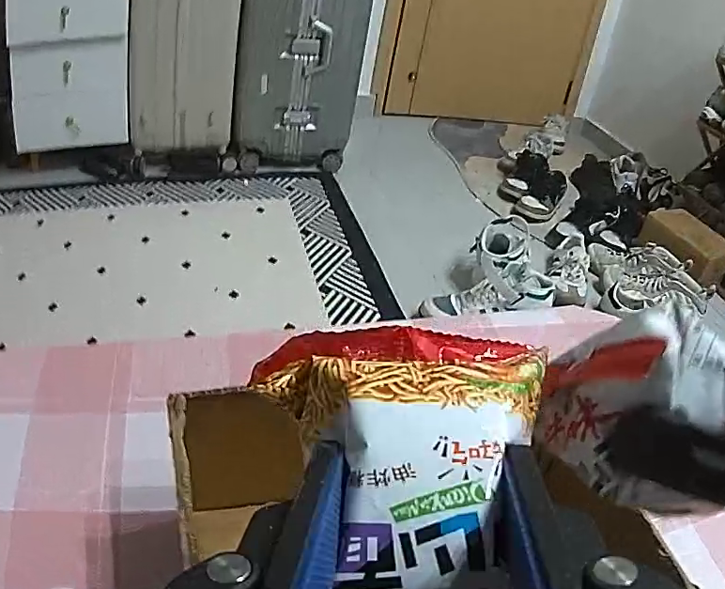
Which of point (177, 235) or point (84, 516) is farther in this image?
point (177, 235)

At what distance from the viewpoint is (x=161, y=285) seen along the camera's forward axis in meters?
1.458

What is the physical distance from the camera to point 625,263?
165.9 centimetres

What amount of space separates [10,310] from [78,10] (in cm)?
93.0

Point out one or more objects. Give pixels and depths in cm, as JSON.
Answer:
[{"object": "open cardboard box", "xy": [223, 474], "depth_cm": 35.4}]

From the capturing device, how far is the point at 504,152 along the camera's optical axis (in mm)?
2451

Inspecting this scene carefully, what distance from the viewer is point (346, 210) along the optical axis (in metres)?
1.877

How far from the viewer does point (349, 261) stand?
1.657 meters

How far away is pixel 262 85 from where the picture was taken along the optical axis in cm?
182.8

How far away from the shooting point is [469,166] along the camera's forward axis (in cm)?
227.6

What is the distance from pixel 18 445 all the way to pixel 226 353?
0.685ft

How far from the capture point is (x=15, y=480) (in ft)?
1.214

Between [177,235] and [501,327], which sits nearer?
[501,327]

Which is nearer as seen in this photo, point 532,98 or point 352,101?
point 352,101

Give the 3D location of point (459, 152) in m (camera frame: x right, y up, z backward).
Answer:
(0.403, 0.603, -2.381)

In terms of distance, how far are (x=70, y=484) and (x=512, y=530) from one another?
1.267ft

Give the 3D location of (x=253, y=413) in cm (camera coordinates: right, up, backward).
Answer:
(-6.3, -6.7, -32.3)

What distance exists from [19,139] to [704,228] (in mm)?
2365
